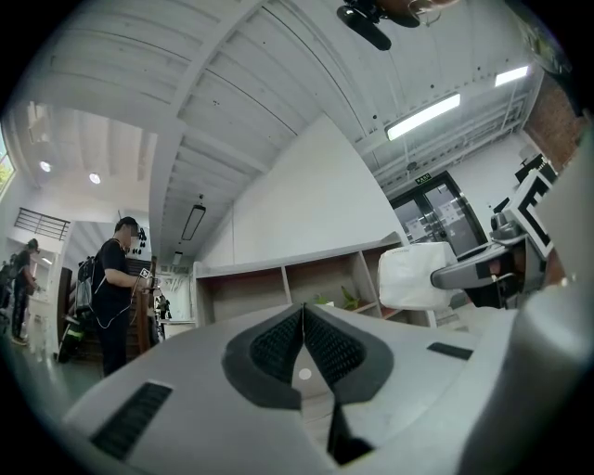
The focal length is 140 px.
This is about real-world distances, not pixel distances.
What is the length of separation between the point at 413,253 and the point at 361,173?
0.915m

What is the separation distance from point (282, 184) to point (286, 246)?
70.1 cm

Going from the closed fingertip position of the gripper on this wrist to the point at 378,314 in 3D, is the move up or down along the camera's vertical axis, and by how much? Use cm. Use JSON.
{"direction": "down", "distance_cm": 23.2}

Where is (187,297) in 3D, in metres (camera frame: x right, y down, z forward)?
(-3.764, 2.086, 3.785)

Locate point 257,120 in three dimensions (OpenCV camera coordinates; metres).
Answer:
(-0.447, -1.275, 1.248)

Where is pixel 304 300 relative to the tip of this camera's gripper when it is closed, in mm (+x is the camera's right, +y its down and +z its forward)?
(19, 211, 434)

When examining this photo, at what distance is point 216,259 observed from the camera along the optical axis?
2397 mm

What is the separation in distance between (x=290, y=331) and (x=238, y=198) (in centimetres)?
242.7

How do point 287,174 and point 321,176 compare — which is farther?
point 287,174

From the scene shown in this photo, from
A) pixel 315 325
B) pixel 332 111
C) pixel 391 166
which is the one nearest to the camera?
pixel 315 325

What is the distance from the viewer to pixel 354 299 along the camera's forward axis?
1.676ft

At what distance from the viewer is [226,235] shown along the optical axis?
88.11 inches

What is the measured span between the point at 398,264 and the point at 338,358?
17.1cm

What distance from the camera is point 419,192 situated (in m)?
2.642

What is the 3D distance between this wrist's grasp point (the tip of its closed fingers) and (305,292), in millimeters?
486

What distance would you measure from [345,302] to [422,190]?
371.4 cm

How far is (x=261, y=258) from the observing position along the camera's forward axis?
146.7 cm

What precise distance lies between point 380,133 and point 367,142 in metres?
0.244

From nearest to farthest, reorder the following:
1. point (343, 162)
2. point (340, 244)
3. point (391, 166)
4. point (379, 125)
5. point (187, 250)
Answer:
point (340, 244) → point (343, 162) → point (379, 125) → point (391, 166) → point (187, 250)

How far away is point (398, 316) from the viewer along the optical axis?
1.681ft

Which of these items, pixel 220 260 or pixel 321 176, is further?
pixel 220 260

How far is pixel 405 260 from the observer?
0.566ft

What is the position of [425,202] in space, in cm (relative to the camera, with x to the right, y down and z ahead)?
(294.3, -77.1, 253.8)

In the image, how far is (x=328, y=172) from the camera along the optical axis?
1.098 meters

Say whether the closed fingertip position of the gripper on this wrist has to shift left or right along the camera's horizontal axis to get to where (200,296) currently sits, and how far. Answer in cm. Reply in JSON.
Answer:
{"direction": "left", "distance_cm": 34.5}

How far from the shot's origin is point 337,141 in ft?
3.584

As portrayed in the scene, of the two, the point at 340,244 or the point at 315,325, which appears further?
the point at 340,244
